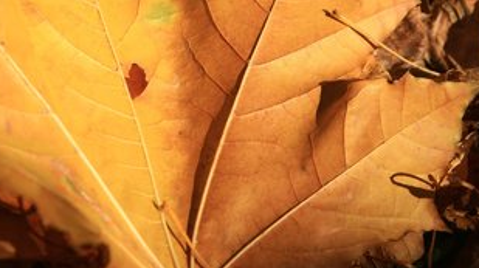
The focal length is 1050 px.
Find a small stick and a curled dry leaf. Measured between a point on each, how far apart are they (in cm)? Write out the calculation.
Small stick: pixel (377, 42), depth ≈ 29.7 cm
Curled dry leaf: pixel (475, 33), depth ≈ 34.7 cm
Offset across the image ≈ 4.1 cm
Depth offset = 34.7 - 29.7 = 5.0 cm
Total distance = √(offset across the image² + depth offset²) = √(4.1² + 5.0²) = 6.5 cm
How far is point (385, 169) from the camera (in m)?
0.285
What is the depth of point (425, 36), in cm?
34.1
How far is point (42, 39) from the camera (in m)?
0.274
